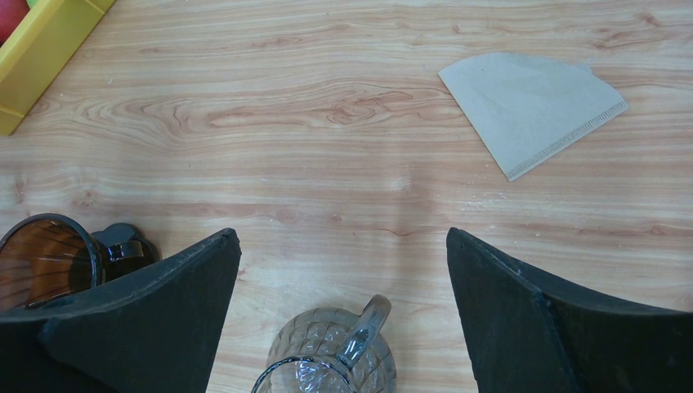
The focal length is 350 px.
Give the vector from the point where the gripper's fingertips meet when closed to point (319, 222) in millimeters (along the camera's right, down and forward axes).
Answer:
(-16, 8, 179)

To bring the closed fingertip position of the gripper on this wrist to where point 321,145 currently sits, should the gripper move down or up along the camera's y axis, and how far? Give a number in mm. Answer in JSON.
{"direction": "up", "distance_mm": 65}

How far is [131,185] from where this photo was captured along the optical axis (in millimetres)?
369

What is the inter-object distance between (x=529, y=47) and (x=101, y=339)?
36.7cm

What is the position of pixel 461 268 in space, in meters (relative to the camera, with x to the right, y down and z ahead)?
(0.044, 0.027, 0.129)

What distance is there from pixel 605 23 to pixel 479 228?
0.706 feet

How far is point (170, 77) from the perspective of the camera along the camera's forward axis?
37.9cm

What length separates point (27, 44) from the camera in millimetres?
351

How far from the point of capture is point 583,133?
0.975ft

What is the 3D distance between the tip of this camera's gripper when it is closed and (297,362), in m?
0.123

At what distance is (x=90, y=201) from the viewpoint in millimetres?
375

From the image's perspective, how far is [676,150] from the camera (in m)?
0.285

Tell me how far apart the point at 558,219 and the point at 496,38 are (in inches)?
6.83

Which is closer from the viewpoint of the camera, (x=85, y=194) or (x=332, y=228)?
(x=332, y=228)

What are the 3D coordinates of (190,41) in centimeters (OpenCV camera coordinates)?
(-16.6, -16.7, 38.0)

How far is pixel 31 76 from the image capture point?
37.9cm

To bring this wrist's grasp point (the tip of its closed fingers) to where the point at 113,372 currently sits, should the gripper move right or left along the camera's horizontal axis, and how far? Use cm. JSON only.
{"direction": "left", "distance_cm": 4.0}

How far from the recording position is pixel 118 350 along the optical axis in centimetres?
7.1

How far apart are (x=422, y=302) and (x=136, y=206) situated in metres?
0.303

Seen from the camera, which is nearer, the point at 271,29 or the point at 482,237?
the point at 482,237

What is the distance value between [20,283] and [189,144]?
0.620ft

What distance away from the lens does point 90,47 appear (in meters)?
0.403

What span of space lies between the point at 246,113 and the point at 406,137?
0.536 ft

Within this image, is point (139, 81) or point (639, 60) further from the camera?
point (139, 81)

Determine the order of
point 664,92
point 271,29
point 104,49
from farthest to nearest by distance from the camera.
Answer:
point 104,49 → point 271,29 → point 664,92

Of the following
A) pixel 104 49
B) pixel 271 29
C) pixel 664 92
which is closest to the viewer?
pixel 664 92

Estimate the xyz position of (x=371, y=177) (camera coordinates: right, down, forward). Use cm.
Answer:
(2.6, -1.6, 32.6)
